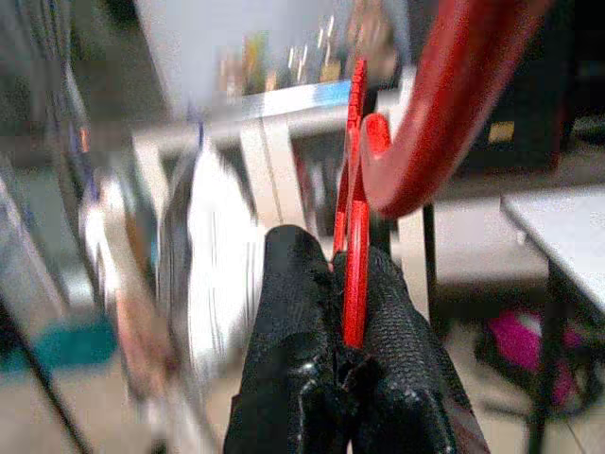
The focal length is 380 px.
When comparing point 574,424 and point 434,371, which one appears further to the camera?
point 574,424

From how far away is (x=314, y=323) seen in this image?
6.3 cm

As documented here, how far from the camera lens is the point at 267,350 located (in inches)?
2.40

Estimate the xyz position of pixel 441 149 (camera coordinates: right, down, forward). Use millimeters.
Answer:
(17, -9, 47)

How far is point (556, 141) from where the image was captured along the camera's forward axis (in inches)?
33.89

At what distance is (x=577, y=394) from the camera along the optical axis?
980 millimetres

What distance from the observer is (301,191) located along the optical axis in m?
0.99

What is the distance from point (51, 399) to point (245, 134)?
69.4cm

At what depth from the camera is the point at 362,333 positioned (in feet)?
0.22

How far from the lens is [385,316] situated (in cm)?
6.8

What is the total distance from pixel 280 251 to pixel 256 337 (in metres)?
0.02

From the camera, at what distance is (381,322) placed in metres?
0.07

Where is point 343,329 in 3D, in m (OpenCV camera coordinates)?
(0.007, 0.019, 0.066)

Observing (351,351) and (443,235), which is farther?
(443,235)

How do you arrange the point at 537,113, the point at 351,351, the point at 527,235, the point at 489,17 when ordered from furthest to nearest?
the point at 537,113 → the point at 527,235 → the point at 351,351 → the point at 489,17

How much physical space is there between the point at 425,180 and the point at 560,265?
0.44 meters

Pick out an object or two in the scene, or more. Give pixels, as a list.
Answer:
- red hanger (354, 242)
